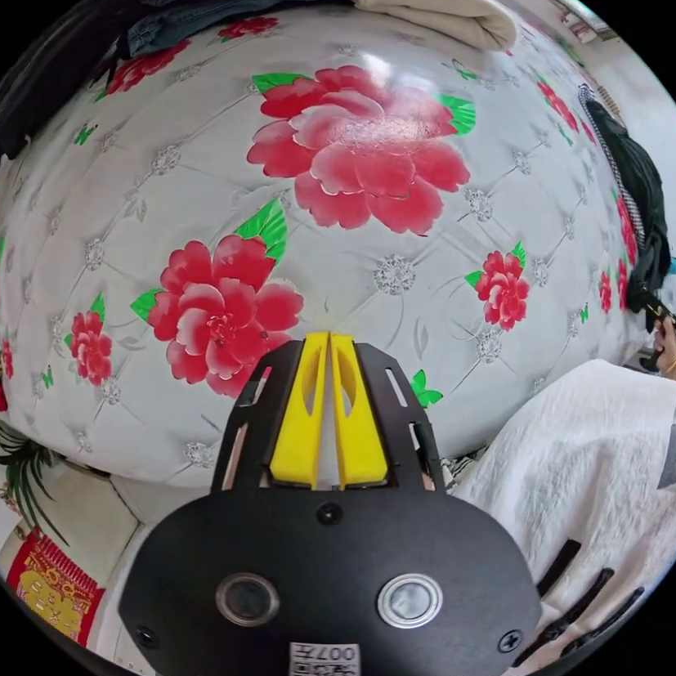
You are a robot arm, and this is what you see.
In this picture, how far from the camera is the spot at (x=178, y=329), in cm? 18.6 cm
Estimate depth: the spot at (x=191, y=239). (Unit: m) 0.174 m
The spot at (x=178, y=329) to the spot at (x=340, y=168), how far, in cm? 21.1 cm
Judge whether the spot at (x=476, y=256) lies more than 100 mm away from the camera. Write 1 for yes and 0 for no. 1
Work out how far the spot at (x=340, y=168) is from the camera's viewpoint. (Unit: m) 0.177 m
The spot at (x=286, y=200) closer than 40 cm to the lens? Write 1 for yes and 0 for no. 1
